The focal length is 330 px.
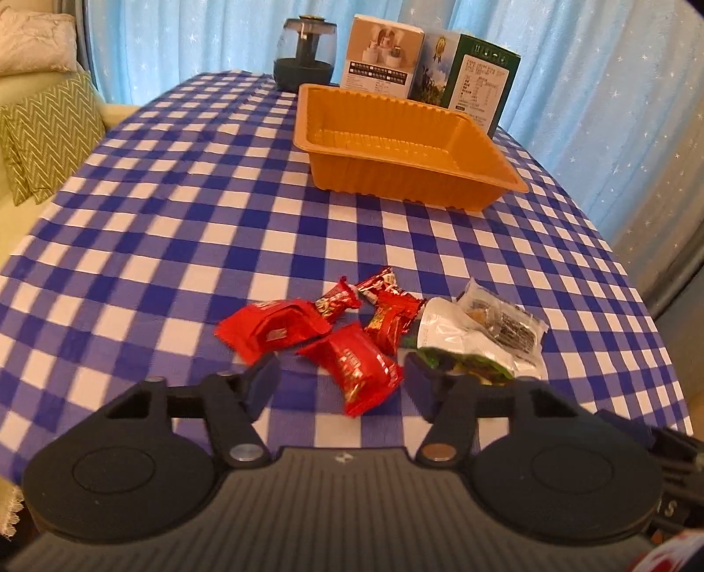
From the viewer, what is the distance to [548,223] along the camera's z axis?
42.4 cm

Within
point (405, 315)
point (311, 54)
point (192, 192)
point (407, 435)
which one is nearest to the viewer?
point (407, 435)

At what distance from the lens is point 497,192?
353 mm

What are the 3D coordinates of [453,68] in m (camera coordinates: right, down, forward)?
(0.187, -0.356, 0.453)

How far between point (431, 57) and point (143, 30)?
105.9 cm

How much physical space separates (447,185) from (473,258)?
0.288ft

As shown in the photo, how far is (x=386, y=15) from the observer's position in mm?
704

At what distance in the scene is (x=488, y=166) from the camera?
0.401m

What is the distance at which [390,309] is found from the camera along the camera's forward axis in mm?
238

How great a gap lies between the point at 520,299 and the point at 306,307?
21.7cm

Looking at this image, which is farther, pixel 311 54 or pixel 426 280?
pixel 311 54

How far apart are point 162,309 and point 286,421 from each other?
124mm

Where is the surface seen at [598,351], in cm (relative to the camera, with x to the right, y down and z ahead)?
(27.2, 7.8, 26.6)

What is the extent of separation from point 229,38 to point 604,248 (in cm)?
112.9

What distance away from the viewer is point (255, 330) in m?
0.196

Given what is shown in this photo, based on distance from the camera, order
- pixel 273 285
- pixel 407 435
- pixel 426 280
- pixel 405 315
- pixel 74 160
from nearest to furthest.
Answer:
pixel 407 435, pixel 405 315, pixel 273 285, pixel 426 280, pixel 74 160

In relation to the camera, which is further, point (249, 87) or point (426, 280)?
point (249, 87)

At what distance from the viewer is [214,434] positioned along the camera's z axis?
0.211ft

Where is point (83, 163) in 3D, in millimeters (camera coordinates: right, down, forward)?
(-350, -156, 319)

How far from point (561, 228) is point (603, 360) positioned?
240 millimetres

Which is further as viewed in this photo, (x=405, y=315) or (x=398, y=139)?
(x=398, y=139)

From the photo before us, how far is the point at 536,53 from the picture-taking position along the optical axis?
0.593 meters

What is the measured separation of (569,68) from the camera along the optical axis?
60.5 cm
